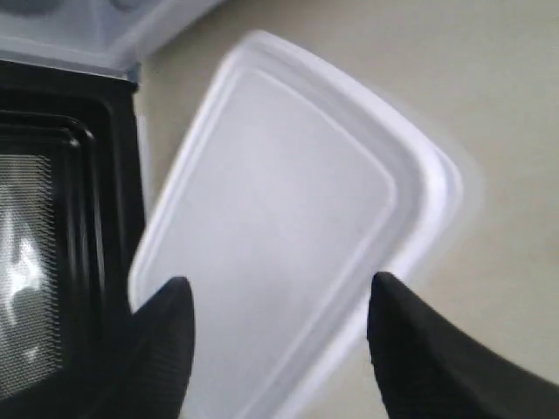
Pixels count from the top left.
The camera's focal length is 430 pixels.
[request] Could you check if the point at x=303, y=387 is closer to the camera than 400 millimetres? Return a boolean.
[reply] true
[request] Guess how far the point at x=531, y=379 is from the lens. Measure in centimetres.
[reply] 6.9 centimetres
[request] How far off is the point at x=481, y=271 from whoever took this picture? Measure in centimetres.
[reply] 18.6 centimetres
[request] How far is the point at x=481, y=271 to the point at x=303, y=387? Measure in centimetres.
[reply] 13.2 centimetres
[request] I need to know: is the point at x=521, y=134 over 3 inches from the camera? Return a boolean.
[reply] true
